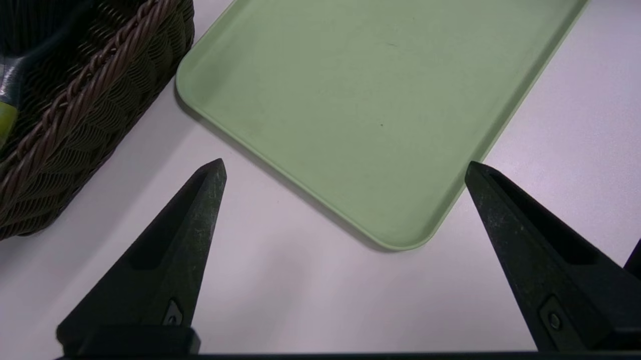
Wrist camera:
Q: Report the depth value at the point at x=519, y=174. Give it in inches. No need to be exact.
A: 11
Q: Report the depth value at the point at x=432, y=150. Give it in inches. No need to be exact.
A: 11
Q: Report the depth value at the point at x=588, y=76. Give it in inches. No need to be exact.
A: 11
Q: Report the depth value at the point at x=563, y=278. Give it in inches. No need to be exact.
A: 3
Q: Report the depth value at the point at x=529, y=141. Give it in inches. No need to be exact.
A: 11
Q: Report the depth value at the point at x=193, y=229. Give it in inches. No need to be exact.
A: 4
